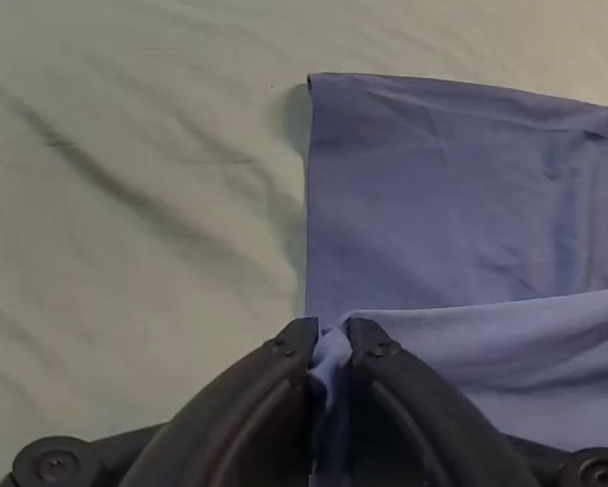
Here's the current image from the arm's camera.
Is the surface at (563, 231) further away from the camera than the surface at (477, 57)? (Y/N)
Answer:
N
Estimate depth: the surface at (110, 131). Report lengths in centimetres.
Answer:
The depth is 24.3 centimetres.
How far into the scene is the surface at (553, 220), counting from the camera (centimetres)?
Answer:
Looks like 21.9 centimetres.
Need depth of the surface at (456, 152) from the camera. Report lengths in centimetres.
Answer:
It's 23.8 centimetres away.
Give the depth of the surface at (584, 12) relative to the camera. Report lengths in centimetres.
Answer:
I'd estimate 34.7 centimetres.
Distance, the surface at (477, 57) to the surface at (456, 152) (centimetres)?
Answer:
approx 12.7 centimetres
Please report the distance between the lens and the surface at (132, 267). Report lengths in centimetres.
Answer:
20.6 centimetres or so.
